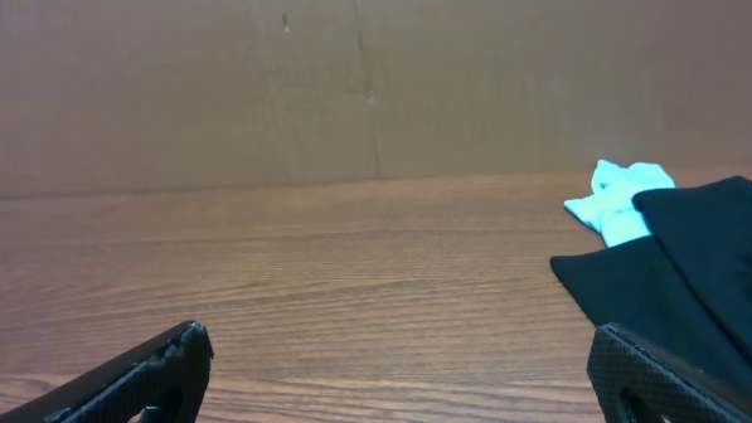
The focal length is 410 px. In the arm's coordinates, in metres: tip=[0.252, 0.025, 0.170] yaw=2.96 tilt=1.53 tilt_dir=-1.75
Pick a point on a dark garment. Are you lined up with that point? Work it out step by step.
Dark garment: at (698, 285)
Going straight down, the gripper lands: below the image
Error right in the image ≈ 0.229 m
Error up in the image ≈ 0.197 m
Image right, in the arm's axes = (cos(yaw), sin(yaw)) = (cos(2.96), sin(2.96)) = (-0.984, 0.181)
Image up, in the arm's axes = (-sin(yaw), cos(yaw)) = (-0.181, -0.984)
Move = error right · image right + error up · image up = 0.229 · (-0.984, 0.181) + 0.197 · (-0.181, -0.984) = (-0.261, -0.152) m
New position = tip + move = (0.252, 0.025) + (-0.261, -0.152) = (-0.009, -0.127) m
Distance to move = √((-0.261)² + (-0.152)²) = 0.302 m
Lined up (within 0.02 m)? 0.302 ≥ 0.02, so no
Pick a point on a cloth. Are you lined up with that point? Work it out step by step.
Cloth: at (606, 213)
Going straight down, the gripper lands: below the image
Error right in the image ≈ 0.217 m
Error up in the image ≈ 0.337 m
Image right, in the arm's axes = (cos(yaw), sin(yaw)) = (cos(2.96), sin(2.96)) = (-0.984, 0.181)
Image up, in the arm's axes = (-sin(yaw), cos(yaw)) = (-0.181, -0.984)
Move = error right · image right + error up · image up = 0.217 · (-0.984, 0.181) + 0.337 · (-0.181, -0.984) = (-0.275, -0.292) m
New position = tip + move = (0.252, 0.025) + (-0.275, -0.292) = (-0.023, -0.267) m
Distance to move = √((-0.275)² + (-0.292)²) = 0.401 m
Lined up (within 0.02 m)? 0.401 ≥ 0.02, so no
